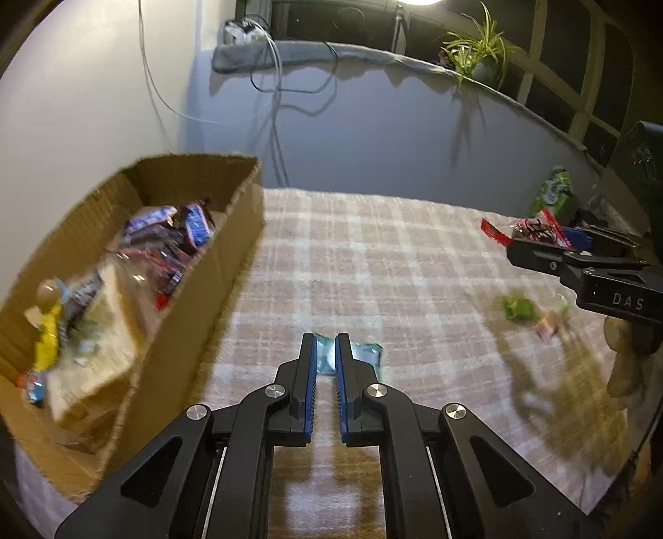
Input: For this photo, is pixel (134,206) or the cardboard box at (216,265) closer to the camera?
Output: the cardboard box at (216,265)
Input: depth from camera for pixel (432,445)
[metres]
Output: about 0.061 metres
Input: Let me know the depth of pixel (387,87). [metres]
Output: about 0.483 metres
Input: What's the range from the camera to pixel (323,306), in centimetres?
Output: about 17.7 centimetres
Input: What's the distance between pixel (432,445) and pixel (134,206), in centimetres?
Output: about 31.8 centimetres
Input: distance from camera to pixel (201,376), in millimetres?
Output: about 132 millimetres
